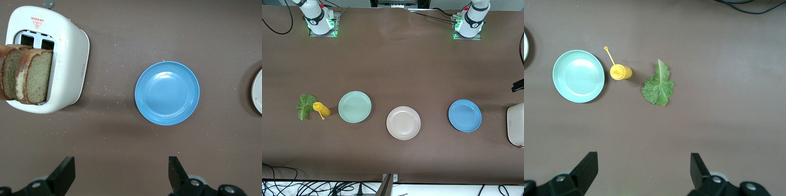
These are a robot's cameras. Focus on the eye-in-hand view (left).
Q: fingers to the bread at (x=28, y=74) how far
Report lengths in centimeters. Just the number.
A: 22.1
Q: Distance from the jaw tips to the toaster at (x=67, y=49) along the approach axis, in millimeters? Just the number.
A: 177
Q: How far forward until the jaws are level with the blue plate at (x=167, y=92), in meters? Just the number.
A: 0.342
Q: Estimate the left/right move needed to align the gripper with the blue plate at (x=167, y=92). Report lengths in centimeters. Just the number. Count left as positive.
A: -11.9
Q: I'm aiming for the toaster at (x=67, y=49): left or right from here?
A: left
